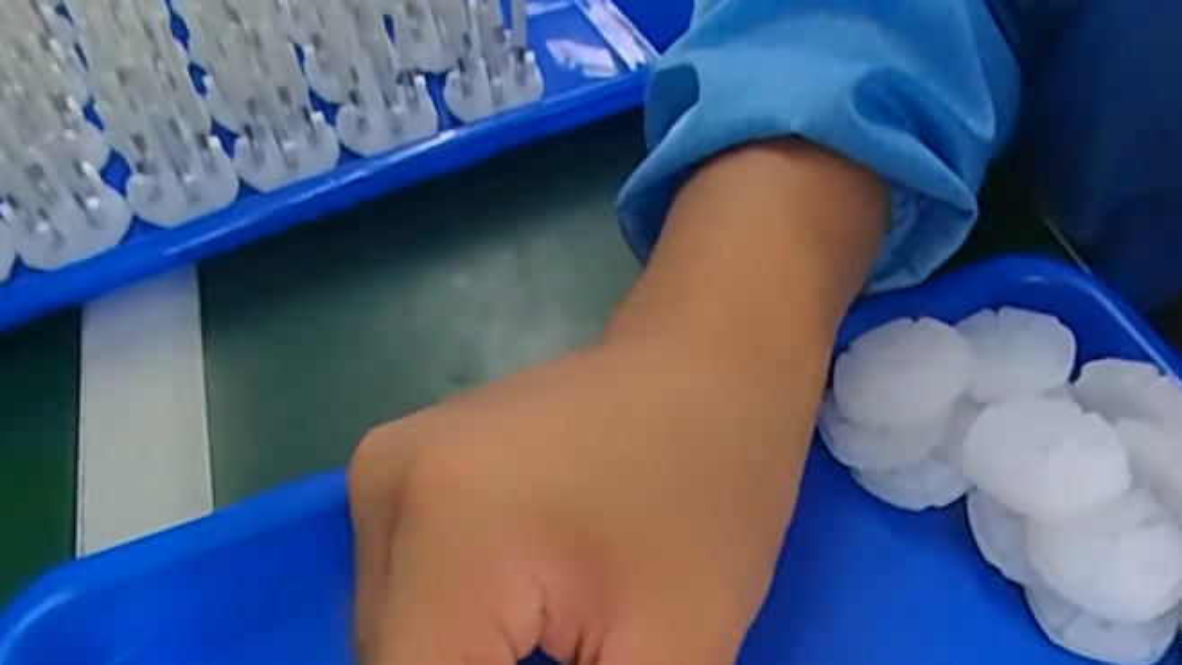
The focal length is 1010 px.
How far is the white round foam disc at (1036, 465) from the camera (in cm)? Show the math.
Edge pixels: (961, 459), (1128, 459)
Real size ≈ 4.4 cm
Size in pixels = 1128 - 961 = 167 px
Distance from the camera = focal length * real size / size in pixels = 1010 * 4.4 / 167 = 26.6 cm
